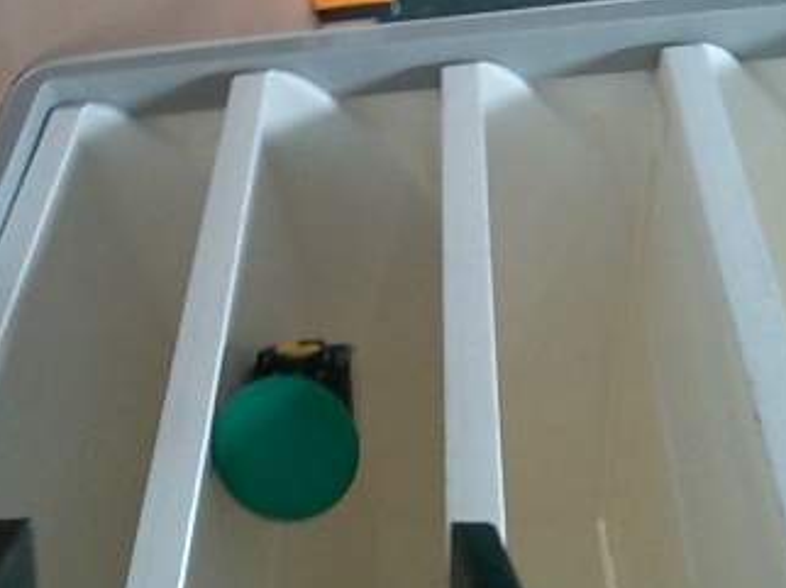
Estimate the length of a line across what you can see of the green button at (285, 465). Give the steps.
Actual size ≈ 3.7 cm
Endpoints: (285, 376), (285, 520)
Apparent size = 520 - 376 = 144 px
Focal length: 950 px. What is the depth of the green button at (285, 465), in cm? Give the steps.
Depth = focal length × actual size / apparent size = 950 × 3.7 / 144 = 24.4 cm
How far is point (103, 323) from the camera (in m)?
0.331
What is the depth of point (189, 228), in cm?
35.9
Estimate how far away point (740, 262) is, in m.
0.228
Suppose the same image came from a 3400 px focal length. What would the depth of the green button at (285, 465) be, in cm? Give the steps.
Depth = focal length × actual size / apparent size = 3400 × 3.7 / 144 = 87.4 cm
